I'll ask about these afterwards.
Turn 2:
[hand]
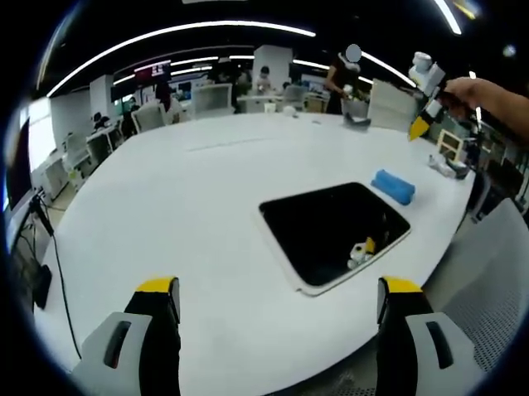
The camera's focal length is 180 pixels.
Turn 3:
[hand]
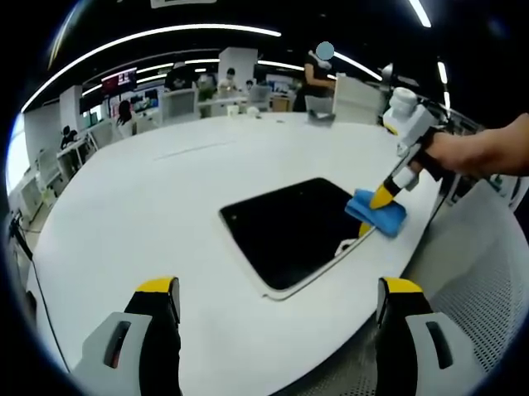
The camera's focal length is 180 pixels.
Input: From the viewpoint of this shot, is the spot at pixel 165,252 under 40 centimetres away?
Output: Yes
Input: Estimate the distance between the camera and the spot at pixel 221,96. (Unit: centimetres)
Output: Roughly 333.4 centimetres
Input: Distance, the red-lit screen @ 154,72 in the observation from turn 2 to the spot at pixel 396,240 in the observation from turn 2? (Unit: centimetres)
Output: Roughly 320.7 centimetres
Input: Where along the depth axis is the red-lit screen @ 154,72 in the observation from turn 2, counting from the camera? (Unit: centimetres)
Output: Roughly 179.9 centimetres
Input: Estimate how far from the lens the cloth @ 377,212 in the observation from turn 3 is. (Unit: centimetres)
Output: Roughly 24.2 centimetres
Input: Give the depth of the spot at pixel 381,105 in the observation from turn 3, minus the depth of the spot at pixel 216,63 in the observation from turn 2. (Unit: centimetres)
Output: -53.0 centimetres
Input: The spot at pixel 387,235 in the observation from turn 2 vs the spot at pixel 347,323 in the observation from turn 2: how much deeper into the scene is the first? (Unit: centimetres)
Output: Roughly 9.0 centimetres
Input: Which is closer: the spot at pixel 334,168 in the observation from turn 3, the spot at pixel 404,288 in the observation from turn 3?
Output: The spot at pixel 404,288 in the observation from turn 3
